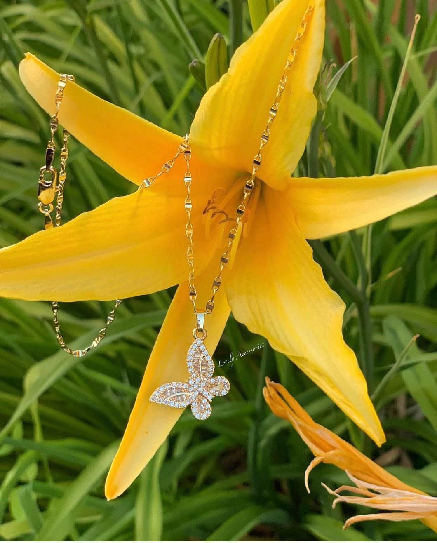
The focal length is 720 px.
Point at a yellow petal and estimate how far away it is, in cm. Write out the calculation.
Location: (296, 308)
Opposite edges: (255, 212), (377, 443)
Span in pixels = sqrt((377 - 255)**2 + (443 - 212)**2) = 261 px
Physical span ~ 6.6 cm
Distance from the camera = focal length * physical span / span in pixels = 720 * 6.6 / 261 = 18.2 cm
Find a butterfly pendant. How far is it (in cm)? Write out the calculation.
Location: (194, 384)
Opposite edges: (177, 406), (212, 358)
Span in pixels = sqrt((212 - 177)**2 + (406 - 358)**2) = 59 px
Physical span ~ 1.6 cm
Distance from the camera = focal length * physical span / span in pixels = 720 * 1.6 / 59 = 19.5 cm
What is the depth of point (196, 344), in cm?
19.0
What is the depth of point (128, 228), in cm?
18.3
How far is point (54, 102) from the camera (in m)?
0.172
